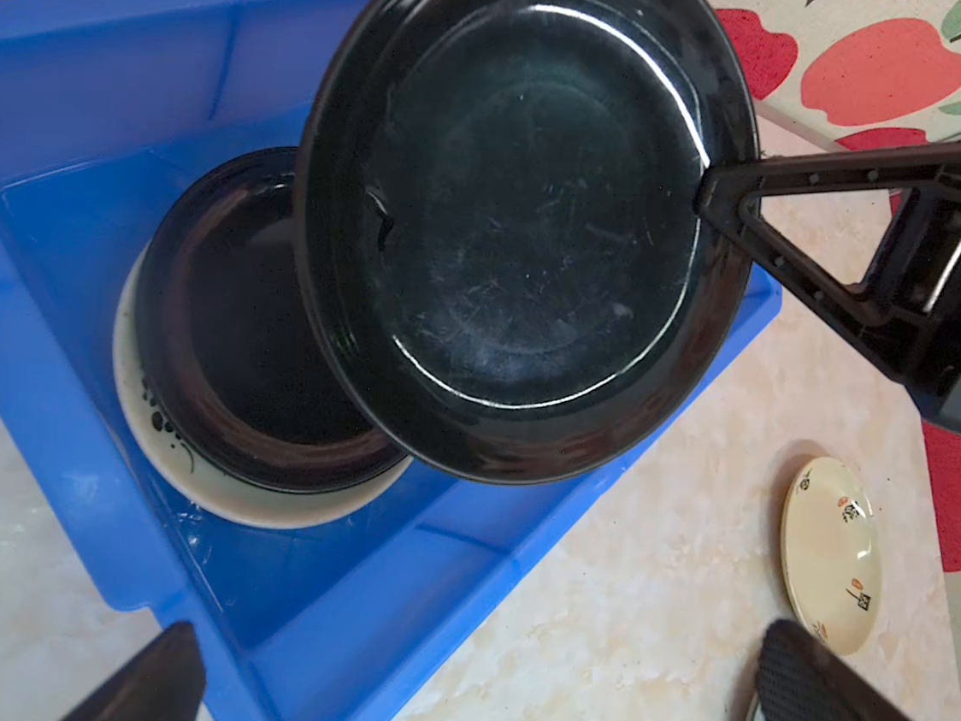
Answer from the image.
Relative to the jaws and in their own frame, the bin at (49, 84) is 14.5 cm to the left, 6.7 cm up and 14.8 cm forward.
Getting the TCP in line with the black plate at (527, 216) takes 1.6 cm to the right and 3.2 cm up.
The fingertips would come level with the black plate at (527, 216) after a forward move of 12.0 cm.
